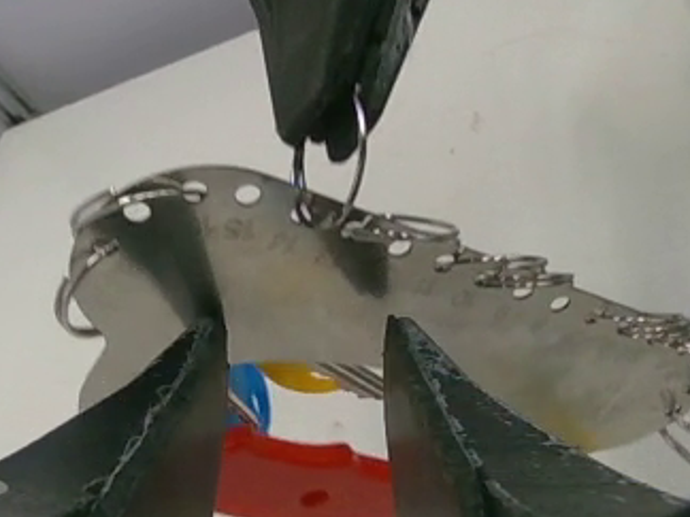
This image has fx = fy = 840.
What's the spatial distance between the surface at (659, 139) and the surface at (30, 169)?
about 569 mm
I'm checking: the surface at (659, 139) further than 1000 mm from the camera? (yes/no)
no
From where this photo was taken, how far away is the surface at (30, 169)?
about 771 mm
is the surface at (9, 271) behind the surface at (612, 230) depth-wise
(yes/no)
yes
Checking: how far is the surface at (28, 156) from my camera right now?
about 790 mm
How far is the surface at (118, 324) from me, looking through this camera?
about 150 mm
What's the z-distance of the surface at (463, 501) from the camera?
about 76 mm
